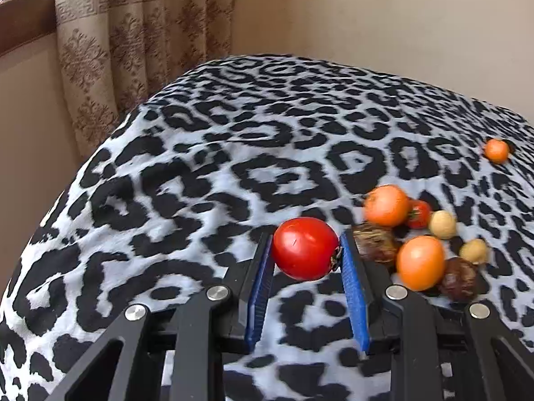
farther item, the red tomato at (305,245) vs the black-and-white leopard-print blanket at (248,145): the black-and-white leopard-print blanket
the red tomato at (305,245) width across: 2.5 cm
the small orange at (421,257) distance from viewpoint: 17.7 cm
